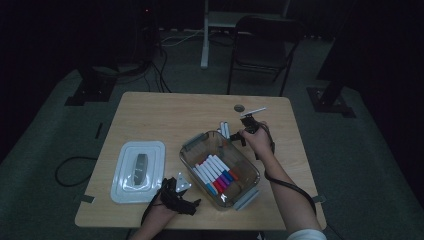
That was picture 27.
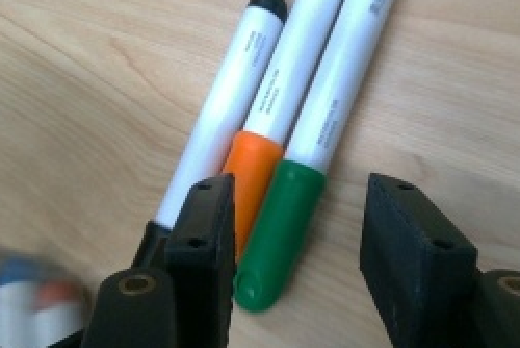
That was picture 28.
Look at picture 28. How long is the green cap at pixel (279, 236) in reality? 0.046 metres
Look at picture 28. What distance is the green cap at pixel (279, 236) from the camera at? 0.135 metres
